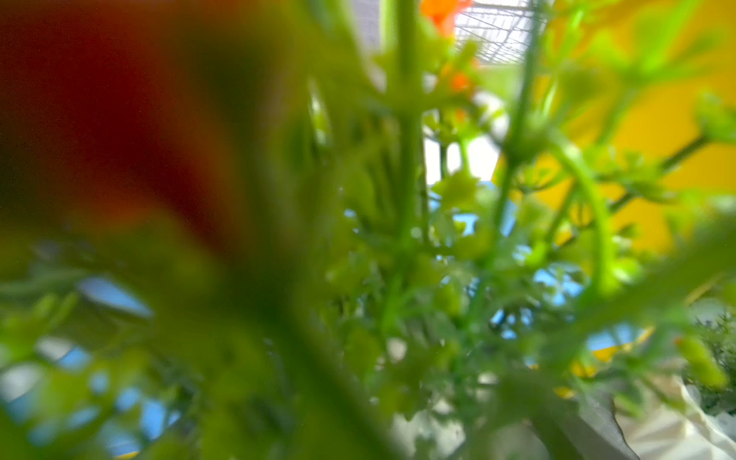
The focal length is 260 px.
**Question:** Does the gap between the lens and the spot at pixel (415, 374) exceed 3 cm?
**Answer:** yes

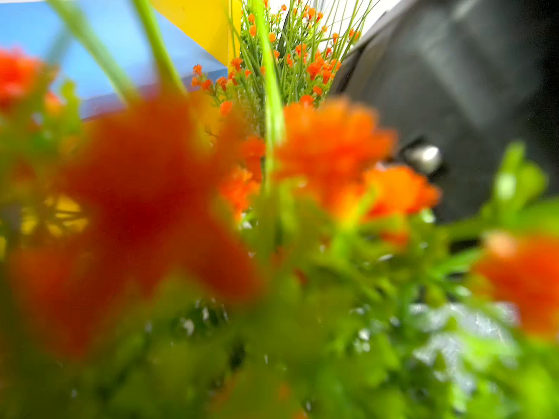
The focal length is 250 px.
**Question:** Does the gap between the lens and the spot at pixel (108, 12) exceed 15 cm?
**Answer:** yes

